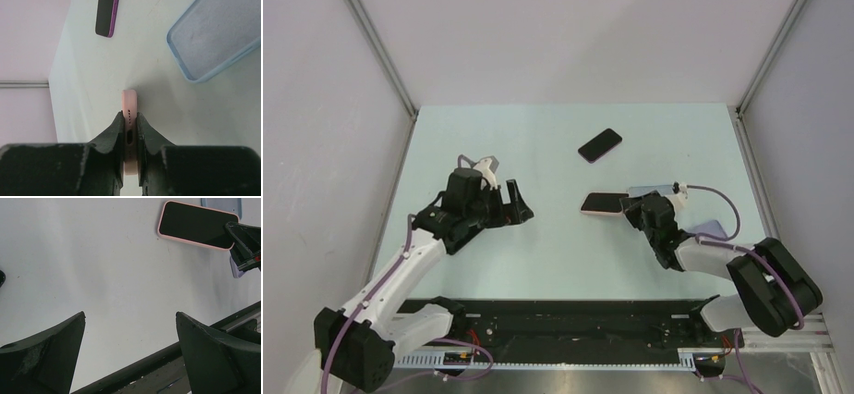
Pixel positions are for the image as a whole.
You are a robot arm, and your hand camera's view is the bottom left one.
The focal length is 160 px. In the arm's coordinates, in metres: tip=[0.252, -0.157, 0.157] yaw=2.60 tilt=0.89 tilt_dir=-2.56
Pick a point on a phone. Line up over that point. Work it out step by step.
Phone: pixel (198, 224)
Going straight down, the gripper lands at: (91, 300)
Error right in the picture ≈ 0.203 m
Error up in the picture ≈ 0.143 m
Picture right, in the arm's axes = (cos(yaw), sin(yaw)) = (cos(2.60), sin(2.60)) = (-0.857, 0.516)
Picture up, in the arm's axes = (-sin(yaw), cos(yaw)) = (-0.516, -0.857)
Move = error right * picture right + error up * picture up = 0.203 * (-0.857, 0.516) + 0.143 * (-0.516, -0.857) = (-0.248, -0.018) m
Target = tip + move = (0.252, -0.157) + (-0.248, -0.018) = (0.004, -0.175) m
Distance to move = sqrt((-0.248)^2 + (-0.018)^2) = 0.249 m
Already lined up (within 0.02 m)? 0.249 >= 0.02, so no
